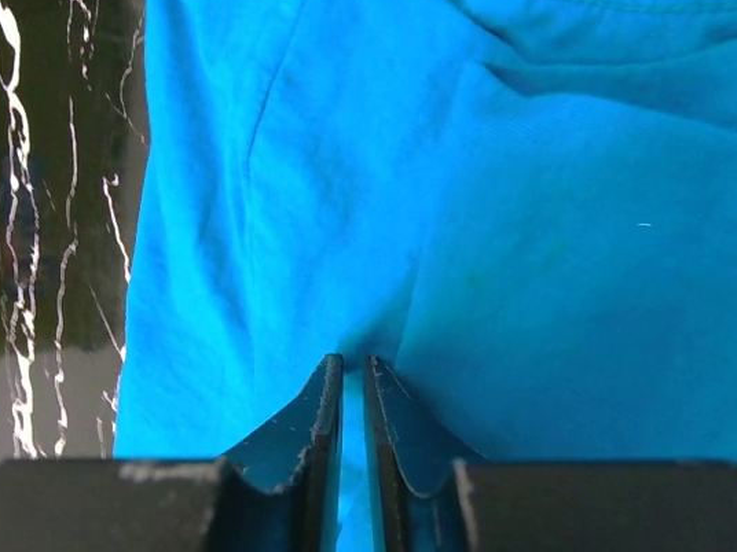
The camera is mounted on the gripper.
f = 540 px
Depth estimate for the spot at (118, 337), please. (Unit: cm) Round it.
around 22 cm
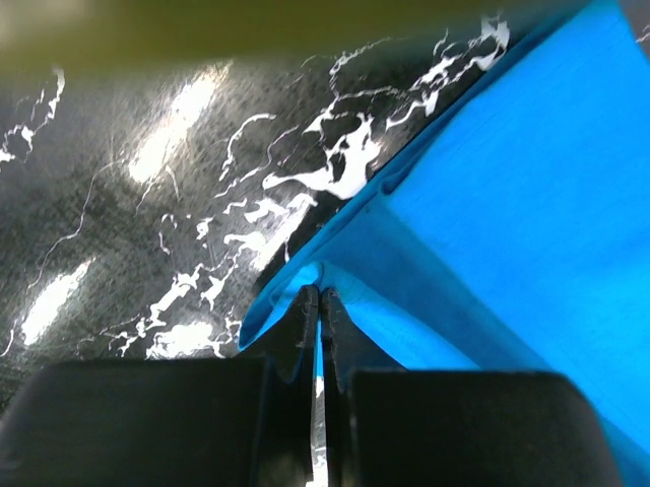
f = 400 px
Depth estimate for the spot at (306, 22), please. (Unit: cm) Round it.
around 16 cm
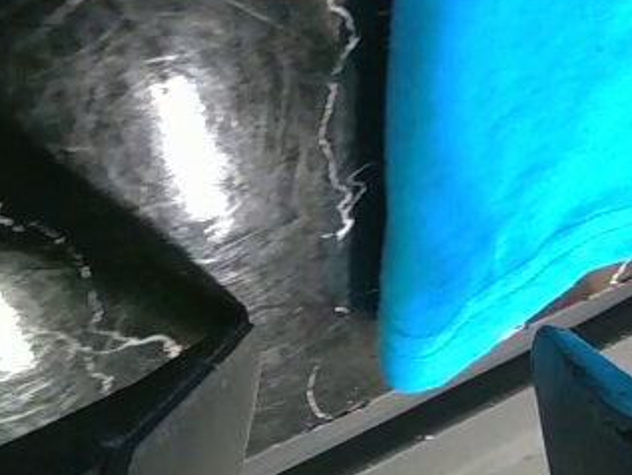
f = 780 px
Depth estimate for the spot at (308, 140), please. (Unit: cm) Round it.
around 12 cm
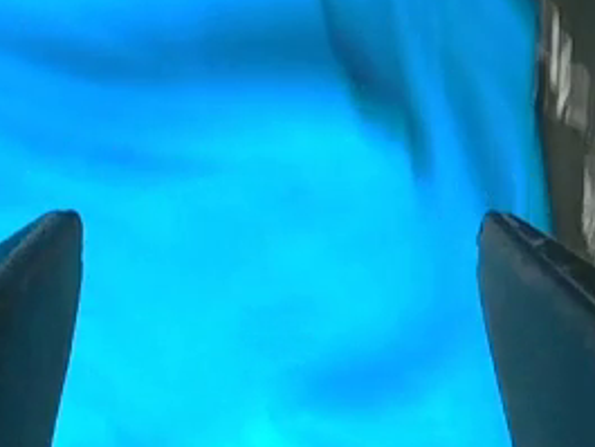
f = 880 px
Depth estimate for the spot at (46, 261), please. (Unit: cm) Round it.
around 13 cm
